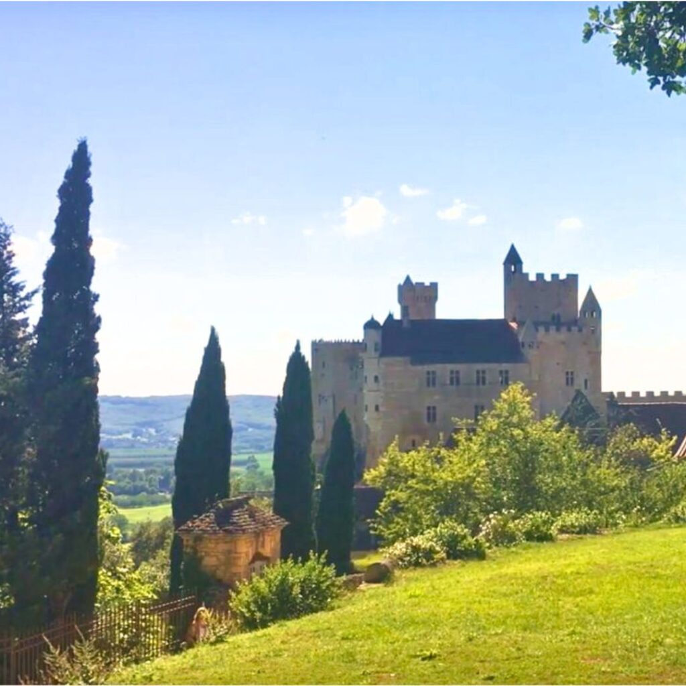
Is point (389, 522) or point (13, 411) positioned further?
point (389, 522)

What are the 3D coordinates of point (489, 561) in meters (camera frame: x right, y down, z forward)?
(3.31, 4.95, 22.28)

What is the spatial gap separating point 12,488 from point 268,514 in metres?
6.25

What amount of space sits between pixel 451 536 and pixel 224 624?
27.5ft

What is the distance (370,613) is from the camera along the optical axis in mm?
15789

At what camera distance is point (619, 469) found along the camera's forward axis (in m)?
39.1

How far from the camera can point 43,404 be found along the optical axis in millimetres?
24188

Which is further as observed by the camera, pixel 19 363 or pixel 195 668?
pixel 19 363

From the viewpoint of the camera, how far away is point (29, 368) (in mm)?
24750

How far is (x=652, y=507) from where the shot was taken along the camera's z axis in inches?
1210

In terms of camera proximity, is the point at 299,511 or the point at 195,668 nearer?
the point at 195,668

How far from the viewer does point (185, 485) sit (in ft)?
113

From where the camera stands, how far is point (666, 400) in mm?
76812

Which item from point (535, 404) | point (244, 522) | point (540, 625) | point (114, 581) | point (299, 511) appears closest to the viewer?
point (540, 625)

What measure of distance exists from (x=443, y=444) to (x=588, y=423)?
30.9ft

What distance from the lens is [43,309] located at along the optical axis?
2505 cm

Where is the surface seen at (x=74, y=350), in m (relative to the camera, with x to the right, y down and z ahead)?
(-6.83, 0.18, 25.09)

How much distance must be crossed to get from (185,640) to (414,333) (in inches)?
2275

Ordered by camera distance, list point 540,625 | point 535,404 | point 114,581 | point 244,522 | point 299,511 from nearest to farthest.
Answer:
1. point 540,625
2. point 244,522
3. point 114,581
4. point 299,511
5. point 535,404

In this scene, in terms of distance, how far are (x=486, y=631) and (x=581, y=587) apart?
12.1 feet

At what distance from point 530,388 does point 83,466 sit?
5321 centimetres

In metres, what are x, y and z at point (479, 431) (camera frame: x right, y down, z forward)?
(5.84, 3.78, 41.97)

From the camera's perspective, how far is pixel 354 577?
21047mm
